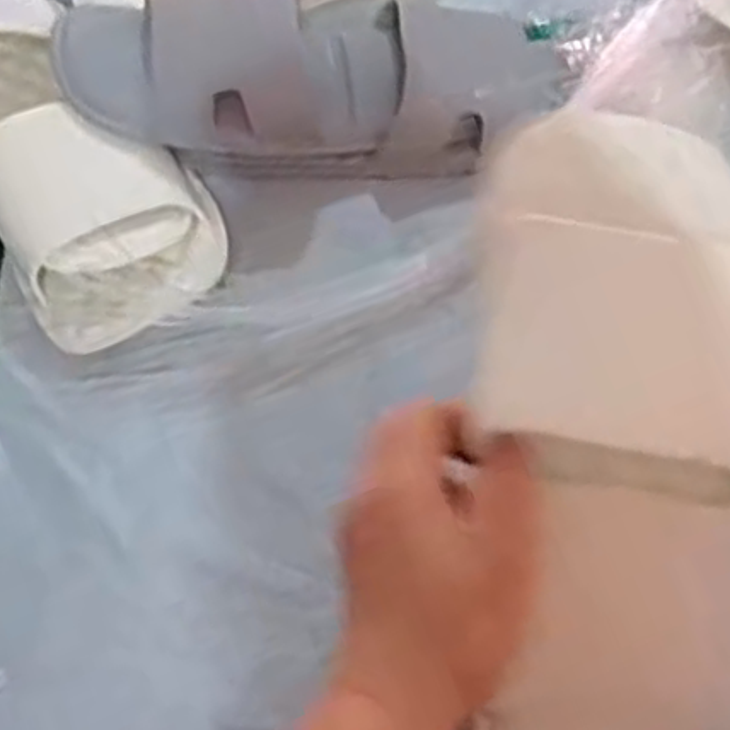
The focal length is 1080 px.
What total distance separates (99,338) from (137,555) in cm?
11.6

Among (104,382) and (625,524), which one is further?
(104,382)

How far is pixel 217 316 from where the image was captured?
55.5 cm

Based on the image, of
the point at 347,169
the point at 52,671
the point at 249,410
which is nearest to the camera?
the point at 52,671

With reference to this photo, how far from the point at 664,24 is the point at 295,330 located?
285 millimetres

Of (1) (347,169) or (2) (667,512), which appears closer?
(2) (667,512)

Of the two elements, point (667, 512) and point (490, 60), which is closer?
point (667, 512)

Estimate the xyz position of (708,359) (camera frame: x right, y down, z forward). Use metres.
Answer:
(0.126, -0.002, 0.391)

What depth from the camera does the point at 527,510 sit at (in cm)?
38.1

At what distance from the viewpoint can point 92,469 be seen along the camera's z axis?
520 mm

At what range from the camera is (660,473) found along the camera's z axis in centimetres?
38.1

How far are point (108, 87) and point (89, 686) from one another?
0.31 meters

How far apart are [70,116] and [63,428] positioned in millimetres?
170

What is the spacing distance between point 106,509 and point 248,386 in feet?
0.29

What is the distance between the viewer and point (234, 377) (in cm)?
53.8

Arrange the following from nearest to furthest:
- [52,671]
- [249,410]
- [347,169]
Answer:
[52,671] < [249,410] < [347,169]

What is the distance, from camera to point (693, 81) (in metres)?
0.60

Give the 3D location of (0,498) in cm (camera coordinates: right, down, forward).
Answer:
(-16.9, 6.1, 51.5)

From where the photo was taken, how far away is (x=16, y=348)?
1.819ft

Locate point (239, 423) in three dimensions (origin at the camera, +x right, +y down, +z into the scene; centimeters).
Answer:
(-6.0, 2.8, 52.5)

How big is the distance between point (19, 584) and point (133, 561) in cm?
5.0

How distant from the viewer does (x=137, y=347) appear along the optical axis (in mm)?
546

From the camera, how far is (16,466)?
1.715ft
